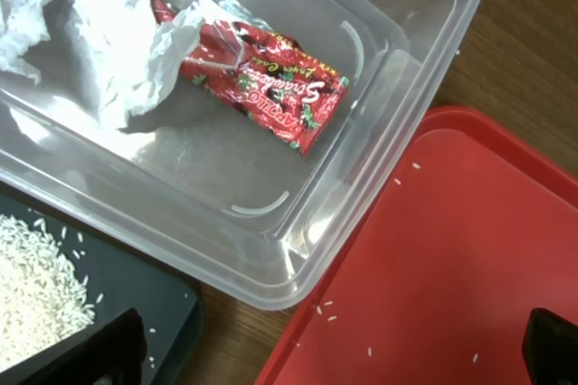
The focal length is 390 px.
When the red wrapper is moved to the red tray at (488, 239), does it go right or left in the photo?
right
Which is closer to the robot gripper's fingertips: the black tray at (136, 285), or the rice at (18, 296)?
black tray
